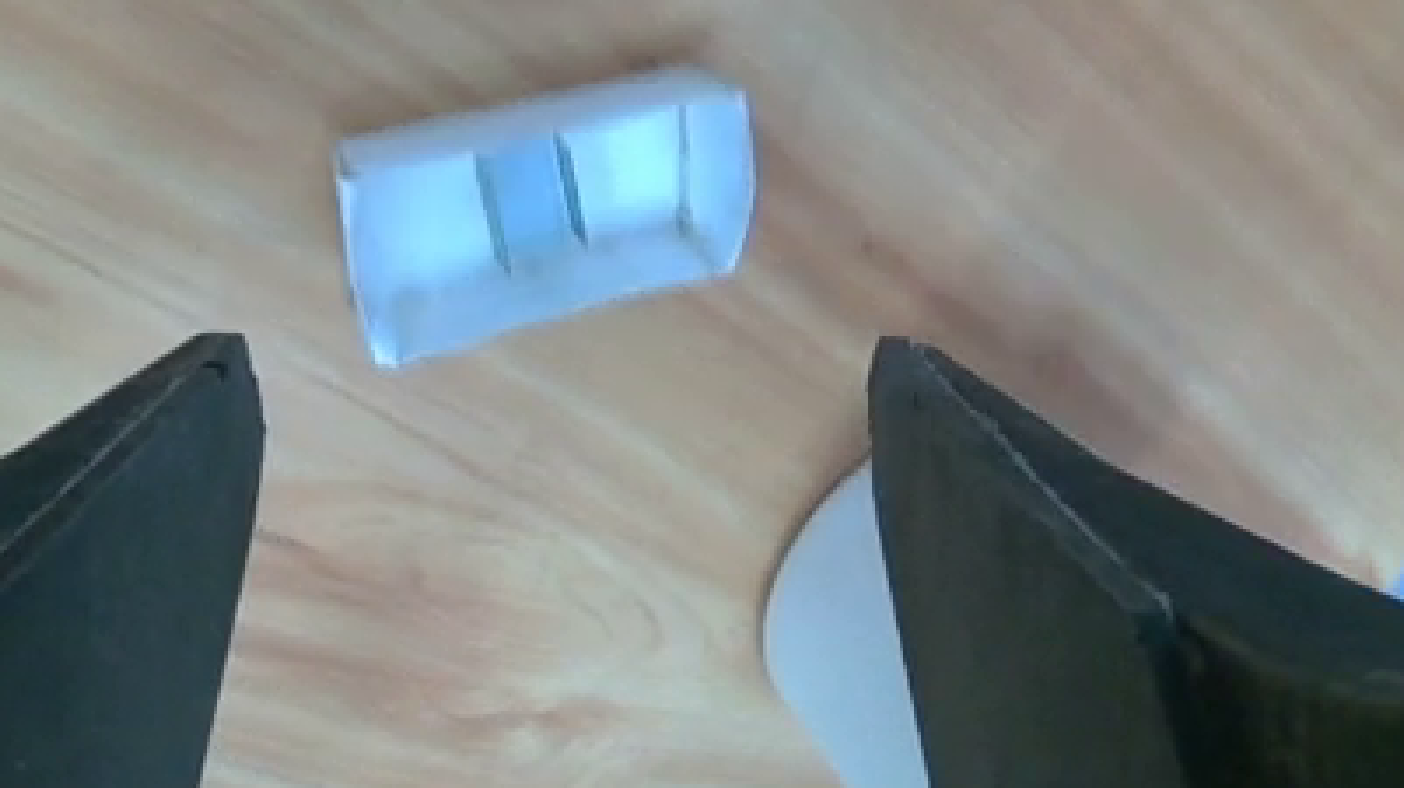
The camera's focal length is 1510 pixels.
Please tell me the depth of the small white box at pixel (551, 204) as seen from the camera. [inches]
Roughly 8.4 inches from the viewpoint.
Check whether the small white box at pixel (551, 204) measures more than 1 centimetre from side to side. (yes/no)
yes
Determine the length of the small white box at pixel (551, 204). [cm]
It's about 6.0 centimetres long.
